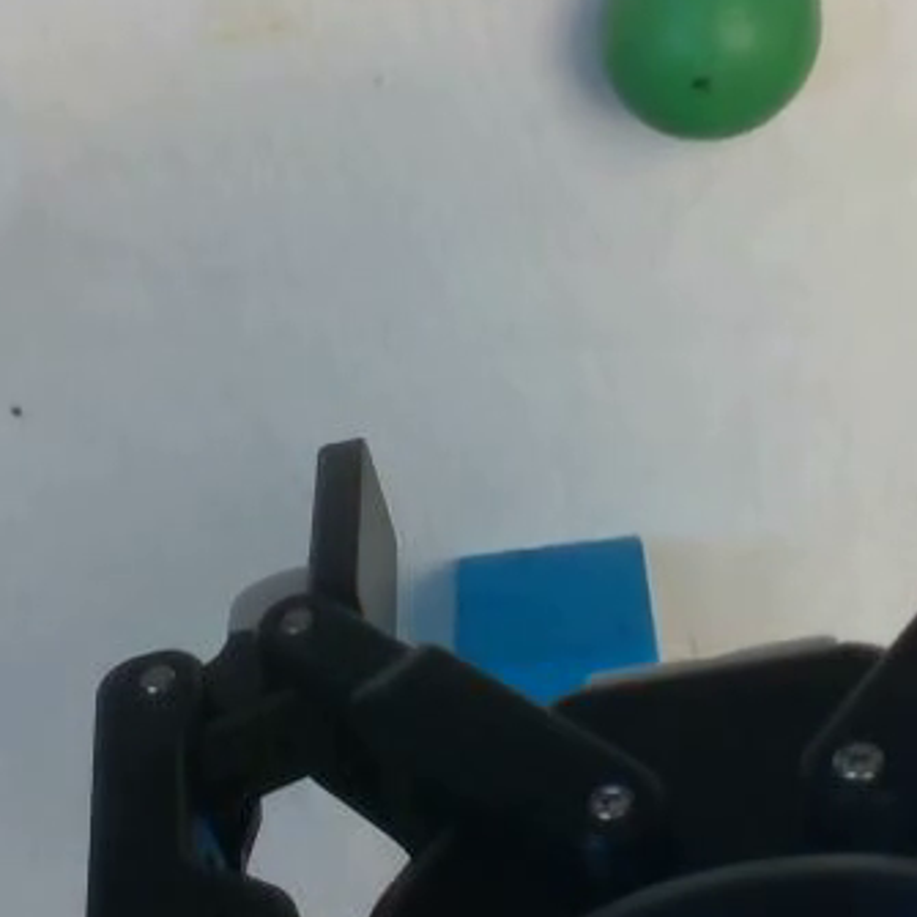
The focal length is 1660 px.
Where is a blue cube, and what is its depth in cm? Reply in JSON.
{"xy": [543, 611], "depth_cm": 41.7}
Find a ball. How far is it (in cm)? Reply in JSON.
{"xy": [713, 39], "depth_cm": 32.1}
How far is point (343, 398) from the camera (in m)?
0.413
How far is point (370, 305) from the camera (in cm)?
39.7
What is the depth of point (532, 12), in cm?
35.6
